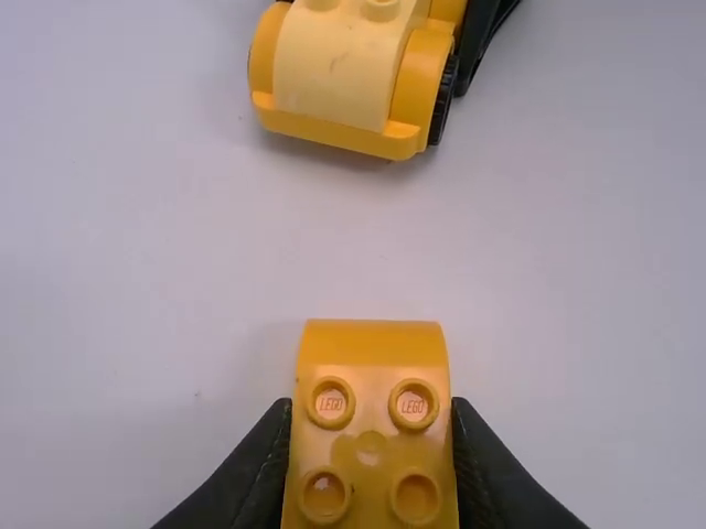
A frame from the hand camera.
Which one is more in the foreground, point (472, 266) or point (363, 477)? Answer: Going with point (363, 477).
What depth would a depth sensor at the camera report for the yellow car seen at (337, 77)? Answer: It's 112 mm away.
How far away does point (61, 449) sit from the point where this was shot? Answer: Somewhere near 101 mm.
Distance from camera to point (480, 313): does it exceed 180 mm? (yes/no) Answer: no
What's the distance from my viewpoint to point (182, 390)? Answer: 107 mm, roughly.
Using depth, how far is point (182, 390) from the yellow car seen at (337, 77)? Answer: 89 mm or so.
How far back from the lens is point (184, 312)? Answer: About 117 mm from the camera.
